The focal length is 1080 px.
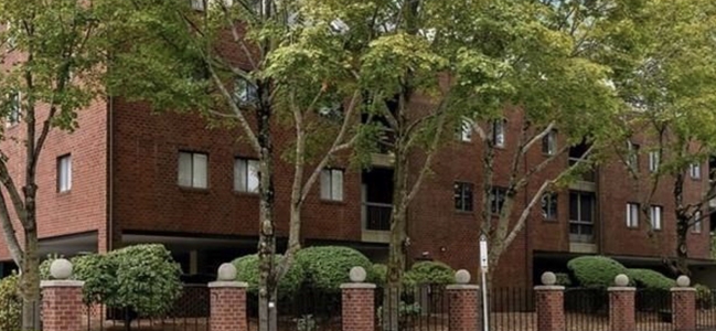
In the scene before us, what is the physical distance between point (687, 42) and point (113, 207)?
52.4 ft

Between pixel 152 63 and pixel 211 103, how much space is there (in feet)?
8.57

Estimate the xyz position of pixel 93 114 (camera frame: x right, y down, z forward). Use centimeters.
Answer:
(-727, -141, 3005)

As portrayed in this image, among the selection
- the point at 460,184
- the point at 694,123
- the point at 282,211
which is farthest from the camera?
the point at 460,184

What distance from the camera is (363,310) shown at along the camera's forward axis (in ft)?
76.1

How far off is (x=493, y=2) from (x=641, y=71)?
28.4 feet

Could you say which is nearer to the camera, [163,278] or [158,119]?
[163,278]

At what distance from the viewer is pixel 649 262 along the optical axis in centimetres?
4855

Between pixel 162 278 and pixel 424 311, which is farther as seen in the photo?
pixel 424 311

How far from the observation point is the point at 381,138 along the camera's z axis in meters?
28.8

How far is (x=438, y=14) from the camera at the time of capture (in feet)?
69.5

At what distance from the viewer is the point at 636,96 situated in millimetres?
27984

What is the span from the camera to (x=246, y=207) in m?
32.3

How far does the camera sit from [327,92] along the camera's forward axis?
24.7m

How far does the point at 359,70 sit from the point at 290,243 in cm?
394

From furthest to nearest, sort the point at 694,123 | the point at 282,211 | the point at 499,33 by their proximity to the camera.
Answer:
1. the point at 282,211
2. the point at 694,123
3. the point at 499,33

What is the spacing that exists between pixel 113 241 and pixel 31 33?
28.8 feet

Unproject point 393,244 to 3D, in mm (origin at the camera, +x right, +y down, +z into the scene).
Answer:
(834, 1860, 25418)

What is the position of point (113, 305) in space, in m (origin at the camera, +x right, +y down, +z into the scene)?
(-5.07, 2.89, 22.66)

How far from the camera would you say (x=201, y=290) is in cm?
2791

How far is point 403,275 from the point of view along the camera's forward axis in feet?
88.7

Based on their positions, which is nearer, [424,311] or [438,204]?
[424,311]

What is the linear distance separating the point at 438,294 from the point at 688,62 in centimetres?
909
